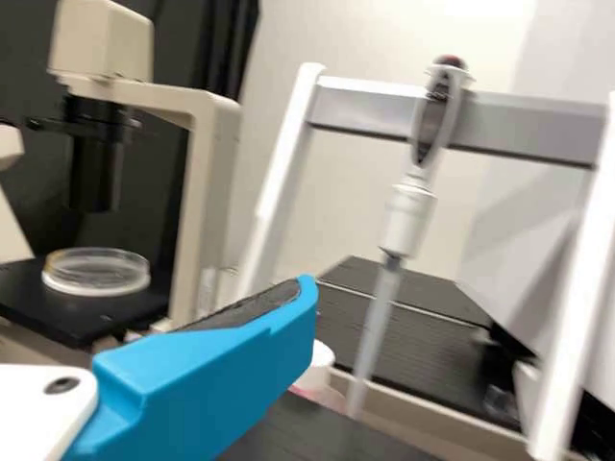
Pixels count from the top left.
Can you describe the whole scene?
In the foreground, a blue gripper finger with a dark pad extends from the lower left. Behind it, a white pipette hangs from a rack with white posts and a grey crossbar, while on the left a clear round dish sits on a black platform under a beige microscope-like device. The background has a pale wall and a dark area on the left, and the picture is somewhat blurry.
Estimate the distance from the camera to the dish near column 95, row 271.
43.6cm
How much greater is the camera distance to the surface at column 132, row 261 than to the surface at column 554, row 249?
8.0cm
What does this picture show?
A blue gripper finger reaches into a lab-like workspace with a pipette hanging from a rack and a clear round dish beneath a microscope-like device.
